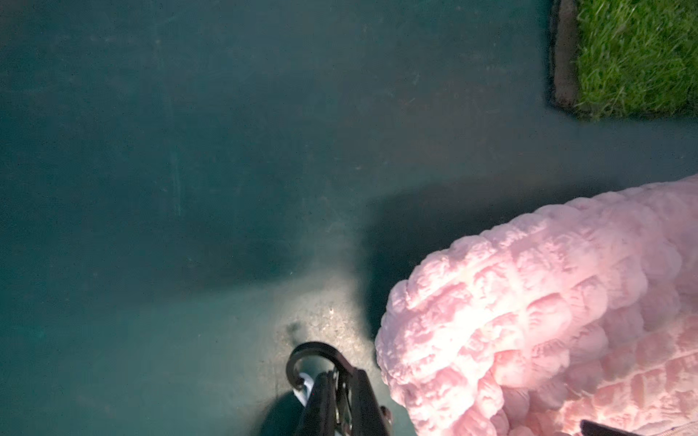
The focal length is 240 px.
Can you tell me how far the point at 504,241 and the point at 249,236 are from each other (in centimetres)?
13.7

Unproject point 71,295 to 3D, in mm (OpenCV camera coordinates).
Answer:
(-139, 30, 123)

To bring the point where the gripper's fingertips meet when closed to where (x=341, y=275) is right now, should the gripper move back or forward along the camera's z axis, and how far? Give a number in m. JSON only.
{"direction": "forward", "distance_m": 0.057}

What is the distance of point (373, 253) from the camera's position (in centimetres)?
15.5

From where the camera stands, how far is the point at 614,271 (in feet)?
0.432

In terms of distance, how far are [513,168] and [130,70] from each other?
0.744 ft

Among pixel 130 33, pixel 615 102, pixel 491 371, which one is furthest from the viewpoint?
pixel 615 102

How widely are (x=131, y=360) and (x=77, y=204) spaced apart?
0.265 ft

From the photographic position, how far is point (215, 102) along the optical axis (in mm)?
125

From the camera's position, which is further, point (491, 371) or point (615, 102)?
point (615, 102)

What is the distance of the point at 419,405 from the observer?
0.117 meters

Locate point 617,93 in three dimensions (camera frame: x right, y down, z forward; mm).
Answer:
(183, -87, 164)

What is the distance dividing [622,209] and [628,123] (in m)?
0.102

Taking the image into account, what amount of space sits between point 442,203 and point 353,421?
0.427 feet

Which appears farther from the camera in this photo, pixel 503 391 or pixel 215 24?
pixel 503 391

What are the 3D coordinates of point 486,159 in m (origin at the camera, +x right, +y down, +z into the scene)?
(0.095, -0.045, 0.163)

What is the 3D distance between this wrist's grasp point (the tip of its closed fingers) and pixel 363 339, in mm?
70

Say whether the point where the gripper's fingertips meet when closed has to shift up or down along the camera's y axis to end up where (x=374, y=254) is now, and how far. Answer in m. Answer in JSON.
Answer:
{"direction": "up", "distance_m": 0.036}

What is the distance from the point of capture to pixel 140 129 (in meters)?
0.120

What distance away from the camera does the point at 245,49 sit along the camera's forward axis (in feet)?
0.408

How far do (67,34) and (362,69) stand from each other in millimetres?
137

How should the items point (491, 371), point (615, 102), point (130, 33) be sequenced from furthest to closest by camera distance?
point (615, 102)
point (491, 371)
point (130, 33)

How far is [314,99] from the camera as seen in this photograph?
0.135 metres

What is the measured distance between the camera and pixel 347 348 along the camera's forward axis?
6.31 inches

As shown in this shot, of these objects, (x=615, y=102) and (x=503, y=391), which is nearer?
(x=503, y=391)

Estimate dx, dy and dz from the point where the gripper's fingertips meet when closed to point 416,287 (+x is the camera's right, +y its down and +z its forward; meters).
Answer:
(0.036, -0.024, 0.027)

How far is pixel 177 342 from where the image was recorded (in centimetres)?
13.7
